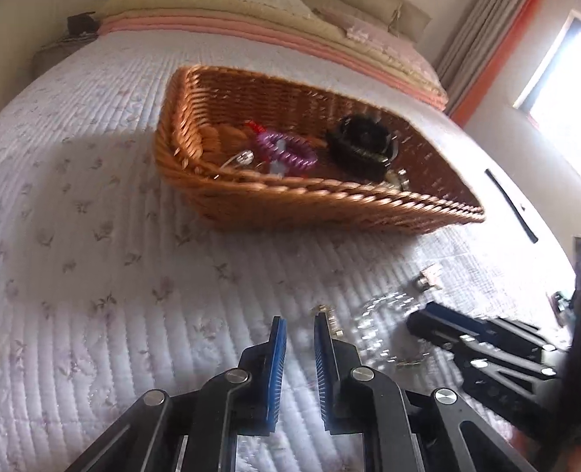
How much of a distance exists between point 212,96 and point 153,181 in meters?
0.107

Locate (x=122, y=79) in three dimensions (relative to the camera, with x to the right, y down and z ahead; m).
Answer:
(-0.251, -0.239, 0.293)

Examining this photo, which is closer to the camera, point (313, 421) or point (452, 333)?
point (313, 421)

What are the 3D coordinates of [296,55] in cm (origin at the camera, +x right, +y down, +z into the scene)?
(1.4, -63.4, 78.9)

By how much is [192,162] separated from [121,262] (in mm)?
75

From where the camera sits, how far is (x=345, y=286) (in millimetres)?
179

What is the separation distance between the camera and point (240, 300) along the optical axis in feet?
0.485

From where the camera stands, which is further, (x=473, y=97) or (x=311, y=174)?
(x=473, y=97)

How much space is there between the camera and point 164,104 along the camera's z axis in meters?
0.143

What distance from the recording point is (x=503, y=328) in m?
0.142

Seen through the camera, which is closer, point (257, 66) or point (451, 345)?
point (451, 345)

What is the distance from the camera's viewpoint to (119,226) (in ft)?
0.488

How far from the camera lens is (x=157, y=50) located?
17.18 inches

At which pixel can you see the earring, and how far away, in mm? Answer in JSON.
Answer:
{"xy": [338, 331], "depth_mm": 154}

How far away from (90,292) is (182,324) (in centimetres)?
5.7

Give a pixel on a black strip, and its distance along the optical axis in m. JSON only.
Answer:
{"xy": [511, 204], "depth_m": 0.581}

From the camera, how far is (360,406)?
6.6cm

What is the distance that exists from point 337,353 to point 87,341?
0.394 feet

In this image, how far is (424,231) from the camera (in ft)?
0.817
